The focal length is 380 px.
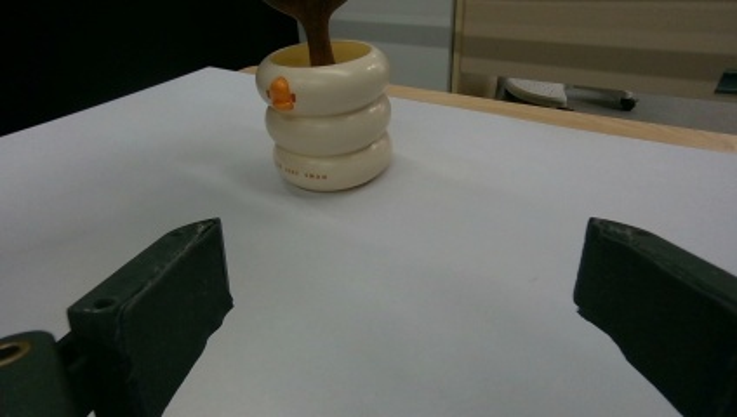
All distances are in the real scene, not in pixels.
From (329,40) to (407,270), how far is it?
0.185 metres

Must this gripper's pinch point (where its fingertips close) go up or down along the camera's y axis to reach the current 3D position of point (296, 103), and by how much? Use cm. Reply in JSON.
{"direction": "up", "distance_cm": 7.9}

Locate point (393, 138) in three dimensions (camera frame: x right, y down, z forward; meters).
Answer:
(0.026, -0.071, 0.386)

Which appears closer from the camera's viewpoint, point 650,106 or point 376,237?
point 376,237

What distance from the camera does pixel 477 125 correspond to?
39.8cm

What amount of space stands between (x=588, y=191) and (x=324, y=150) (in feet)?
0.673

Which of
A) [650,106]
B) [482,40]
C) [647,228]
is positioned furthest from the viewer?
[650,106]

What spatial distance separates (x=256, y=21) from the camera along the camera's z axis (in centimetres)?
120.3

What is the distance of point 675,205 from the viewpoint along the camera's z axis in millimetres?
268

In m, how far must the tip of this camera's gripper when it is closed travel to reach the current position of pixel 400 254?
0.138

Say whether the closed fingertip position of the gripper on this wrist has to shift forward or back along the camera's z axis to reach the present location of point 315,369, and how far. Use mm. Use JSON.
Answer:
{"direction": "forward", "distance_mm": 73}

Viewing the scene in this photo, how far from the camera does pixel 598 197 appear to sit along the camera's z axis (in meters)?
0.284

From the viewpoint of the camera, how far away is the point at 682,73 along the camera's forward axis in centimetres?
112.8

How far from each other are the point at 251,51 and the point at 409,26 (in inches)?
25.12

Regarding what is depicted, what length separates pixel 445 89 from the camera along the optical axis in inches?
59.97

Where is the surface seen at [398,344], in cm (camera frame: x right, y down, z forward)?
(1.6, 7.0, 19.4)

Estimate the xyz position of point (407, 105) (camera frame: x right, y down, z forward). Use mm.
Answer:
(48, -124, 455)

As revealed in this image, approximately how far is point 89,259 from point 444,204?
0.257 meters

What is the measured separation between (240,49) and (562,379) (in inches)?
48.49

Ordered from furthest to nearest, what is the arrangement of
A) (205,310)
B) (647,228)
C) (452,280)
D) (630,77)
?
1. (630,77)
2. (647,228)
3. (452,280)
4. (205,310)

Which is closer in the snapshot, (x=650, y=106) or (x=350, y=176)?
(x=350, y=176)

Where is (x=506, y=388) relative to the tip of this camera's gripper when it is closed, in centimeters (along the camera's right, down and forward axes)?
(5.5, 7.6, 5.9)

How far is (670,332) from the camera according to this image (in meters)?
0.069

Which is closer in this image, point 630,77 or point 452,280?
point 452,280

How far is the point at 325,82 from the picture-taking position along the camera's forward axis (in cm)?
25.6

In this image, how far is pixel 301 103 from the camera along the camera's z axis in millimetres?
260

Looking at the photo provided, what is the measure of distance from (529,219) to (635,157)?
14.1cm
